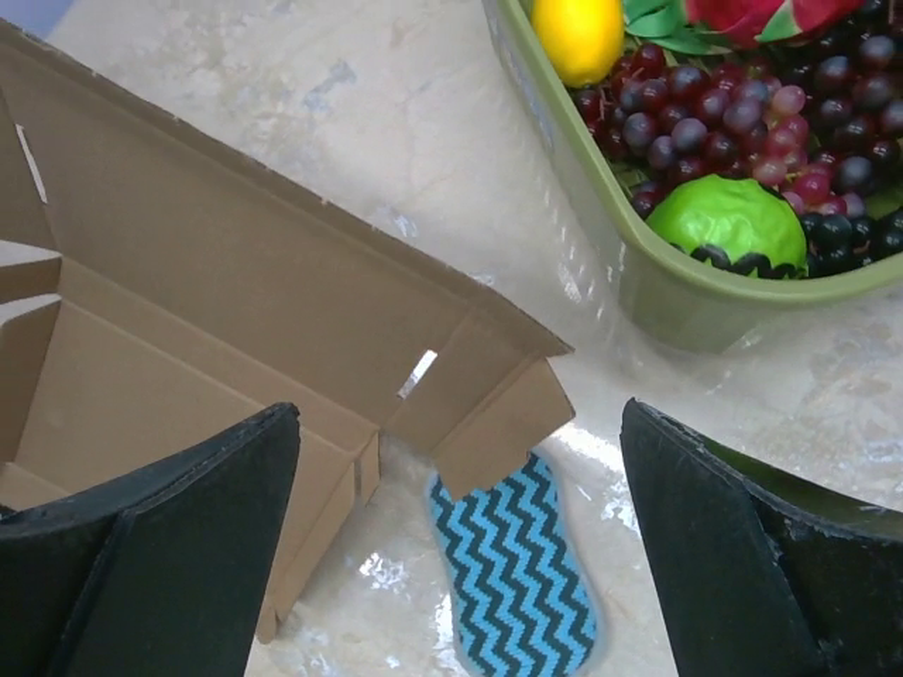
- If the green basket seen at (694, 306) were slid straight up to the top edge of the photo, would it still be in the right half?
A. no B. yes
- B
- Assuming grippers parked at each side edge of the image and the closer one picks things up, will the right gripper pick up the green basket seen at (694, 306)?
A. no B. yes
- B
